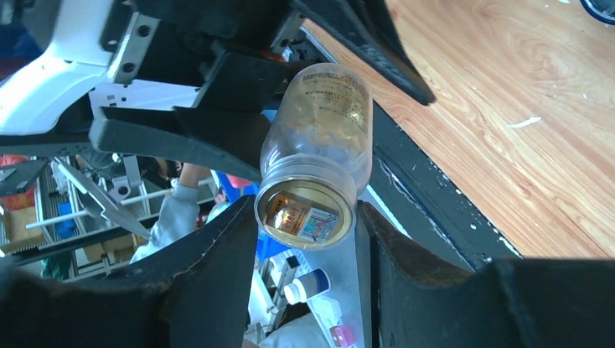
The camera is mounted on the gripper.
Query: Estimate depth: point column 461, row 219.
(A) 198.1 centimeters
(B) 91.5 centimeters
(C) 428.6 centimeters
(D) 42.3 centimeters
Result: D
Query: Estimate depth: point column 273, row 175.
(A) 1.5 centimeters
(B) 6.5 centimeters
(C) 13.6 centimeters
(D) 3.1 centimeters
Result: C
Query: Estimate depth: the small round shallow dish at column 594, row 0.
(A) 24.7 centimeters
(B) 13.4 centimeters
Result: A
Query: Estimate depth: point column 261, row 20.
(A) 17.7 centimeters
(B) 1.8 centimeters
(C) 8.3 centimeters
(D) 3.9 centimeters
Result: A
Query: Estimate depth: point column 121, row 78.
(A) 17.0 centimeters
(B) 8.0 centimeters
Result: A
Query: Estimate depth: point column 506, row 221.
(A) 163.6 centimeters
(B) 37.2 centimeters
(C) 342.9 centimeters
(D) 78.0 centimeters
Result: B
